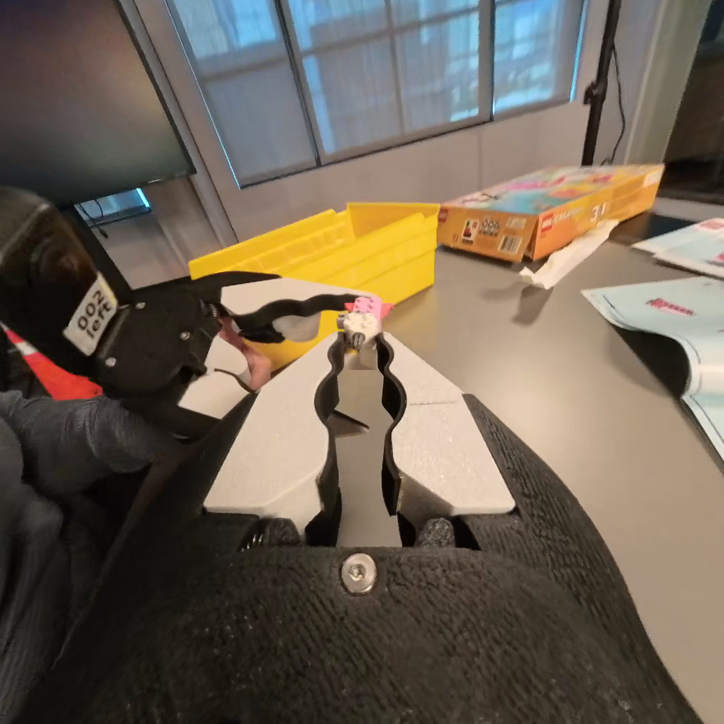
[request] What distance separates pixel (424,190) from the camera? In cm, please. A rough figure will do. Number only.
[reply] 280
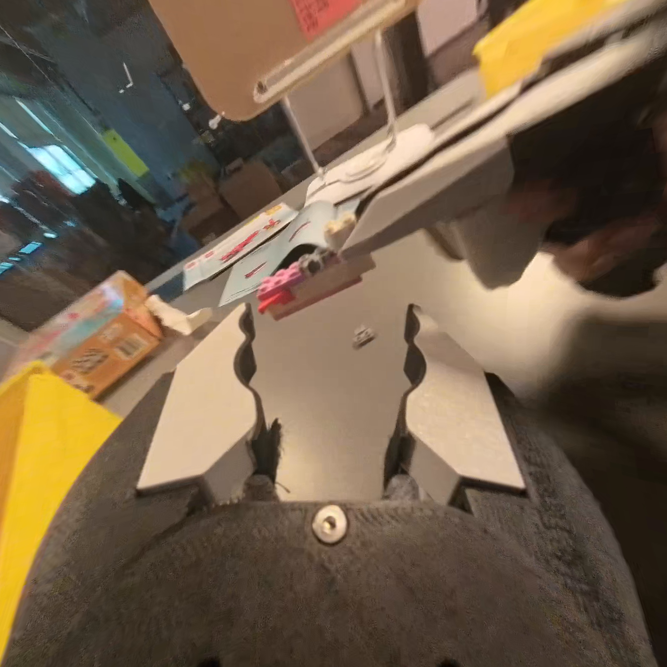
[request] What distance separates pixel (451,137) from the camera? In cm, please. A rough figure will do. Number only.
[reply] 12
